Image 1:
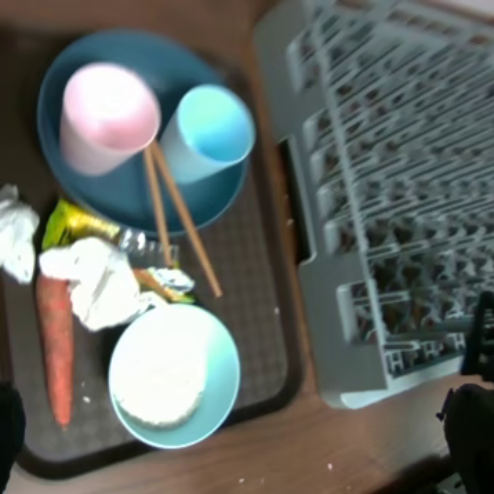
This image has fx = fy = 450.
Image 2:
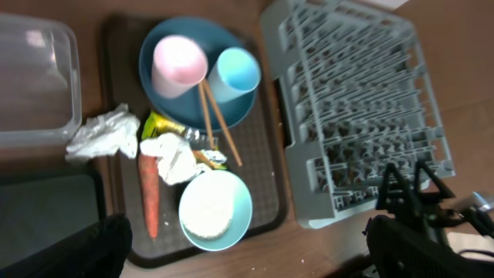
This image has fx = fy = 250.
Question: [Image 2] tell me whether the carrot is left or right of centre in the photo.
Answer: Left.

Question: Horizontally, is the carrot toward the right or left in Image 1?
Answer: Left.

